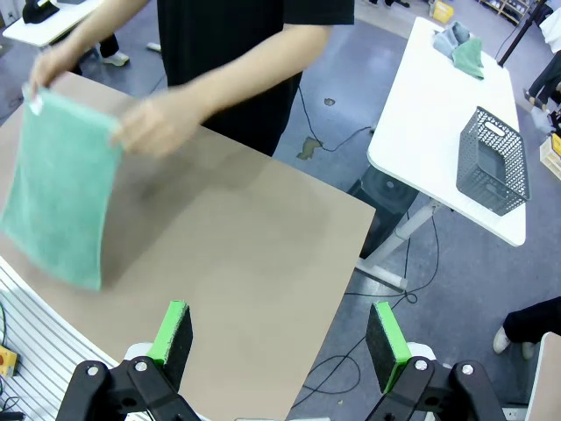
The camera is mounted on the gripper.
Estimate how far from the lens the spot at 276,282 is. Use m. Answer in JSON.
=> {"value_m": 0.658}
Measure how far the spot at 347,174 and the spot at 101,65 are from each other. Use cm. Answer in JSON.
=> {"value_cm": 220.2}
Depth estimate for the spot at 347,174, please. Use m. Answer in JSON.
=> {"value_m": 1.923}
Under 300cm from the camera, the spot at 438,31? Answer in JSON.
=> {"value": true}
